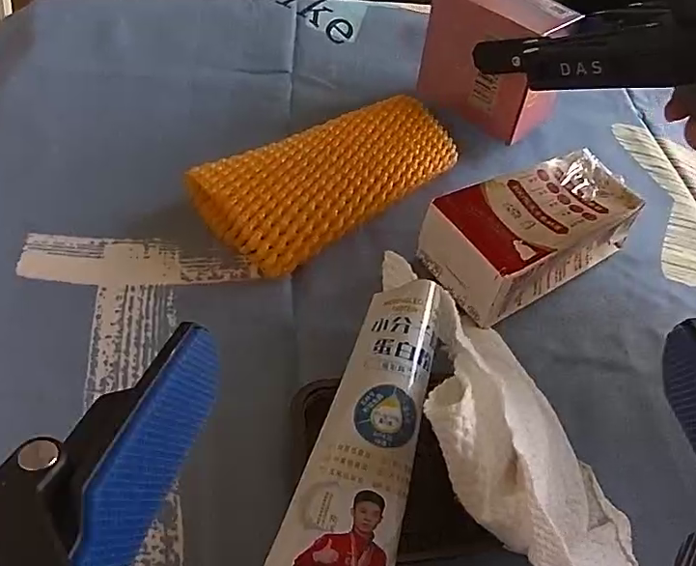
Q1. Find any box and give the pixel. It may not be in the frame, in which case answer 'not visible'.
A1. (487, 18)

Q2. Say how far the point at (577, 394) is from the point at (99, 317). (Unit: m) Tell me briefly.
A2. Straight line: 0.207m.

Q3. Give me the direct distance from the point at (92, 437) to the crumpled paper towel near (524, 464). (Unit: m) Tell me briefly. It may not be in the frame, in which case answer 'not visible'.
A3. Best guess: 0.116m.

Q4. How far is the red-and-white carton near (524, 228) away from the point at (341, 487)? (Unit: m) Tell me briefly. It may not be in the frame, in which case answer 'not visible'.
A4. Best guess: 0.150m.

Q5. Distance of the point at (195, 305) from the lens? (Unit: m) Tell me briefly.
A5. 0.252m or so.

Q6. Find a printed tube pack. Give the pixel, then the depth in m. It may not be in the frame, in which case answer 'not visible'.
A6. (362, 464), 0.166m

